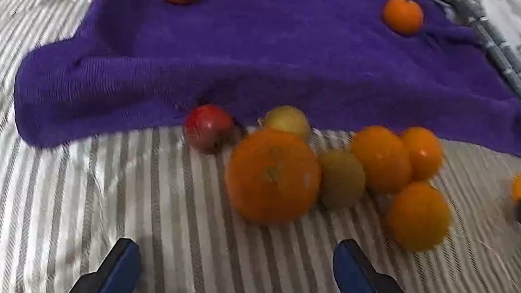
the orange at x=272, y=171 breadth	4 centimeters
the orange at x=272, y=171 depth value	12 centimeters
